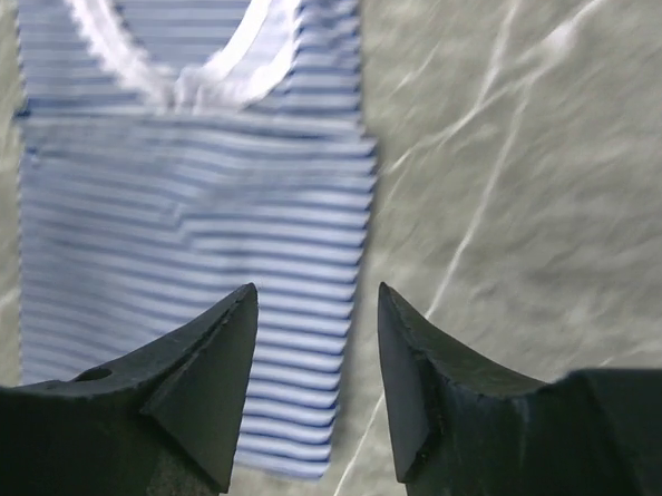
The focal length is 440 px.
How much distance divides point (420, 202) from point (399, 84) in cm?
6.3

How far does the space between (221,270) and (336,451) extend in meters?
0.128

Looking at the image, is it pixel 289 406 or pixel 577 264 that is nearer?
pixel 577 264

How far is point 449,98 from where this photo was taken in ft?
0.734

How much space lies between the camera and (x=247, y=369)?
0.135m

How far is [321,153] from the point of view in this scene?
0.238 meters

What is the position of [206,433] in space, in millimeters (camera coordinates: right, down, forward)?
(-26, 39, 93)

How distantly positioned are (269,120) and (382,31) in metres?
0.076

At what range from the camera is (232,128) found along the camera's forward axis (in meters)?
0.245

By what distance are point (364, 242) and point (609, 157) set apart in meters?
0.129

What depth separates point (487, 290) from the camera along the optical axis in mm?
234

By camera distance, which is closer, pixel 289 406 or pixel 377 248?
pixel 377 248

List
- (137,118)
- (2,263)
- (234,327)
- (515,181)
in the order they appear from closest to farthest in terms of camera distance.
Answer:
(234,327)
(515,181)
(137,118)
(2,263)

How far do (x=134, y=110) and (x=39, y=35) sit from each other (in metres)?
0.076

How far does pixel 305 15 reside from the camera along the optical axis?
229 mm

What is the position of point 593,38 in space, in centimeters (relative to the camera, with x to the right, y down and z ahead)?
(12.7, -10.2, 20.9)

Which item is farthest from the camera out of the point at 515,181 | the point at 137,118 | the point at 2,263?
the point at 2,263

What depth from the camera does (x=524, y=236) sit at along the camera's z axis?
22.7 cm

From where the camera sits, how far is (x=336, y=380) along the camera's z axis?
255 mm

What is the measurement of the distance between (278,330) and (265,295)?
2.2cm

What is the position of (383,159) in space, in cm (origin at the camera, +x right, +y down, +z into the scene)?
(2.8, -4.7, 23.4)

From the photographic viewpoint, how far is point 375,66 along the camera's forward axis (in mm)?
228
